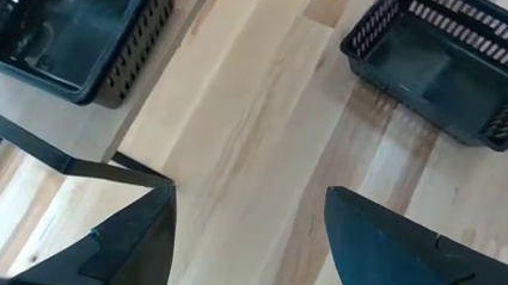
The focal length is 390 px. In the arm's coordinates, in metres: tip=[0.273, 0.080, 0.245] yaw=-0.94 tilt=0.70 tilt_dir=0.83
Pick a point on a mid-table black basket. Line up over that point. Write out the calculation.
Mid-table black basket: at (460, 50)
Going straight down, the gripper lands at: (283, 249)
Offset right in the image ~ 0.184 m
Offset up in the image ~ 0.185 m
Image right, in the arm's axes = (cos(yaw), sin(yaw)) = (cos(-0.94), sin(-0.94)) = (0.590, -0.808)
Image up, in the arm's axes = (-sin(yaw), cos(yaw)) = (0.808, 0.590)
Move = offset right * image right + offset up * image up = 0.184 * (0.590, -0.808) + 0.185 * (0.808, 0.590) = (0.258, -0.040) m
New position = tip + move = (0.273, 0.080) + (0.258, -0.040) = (0.531, 0.040) m
Length of the move = sqrt(0.258**2 + (-0.040)**2) = 0.261 m
Lined up before moving (within 0.02 m)? 0.261 >= 0.02, so no
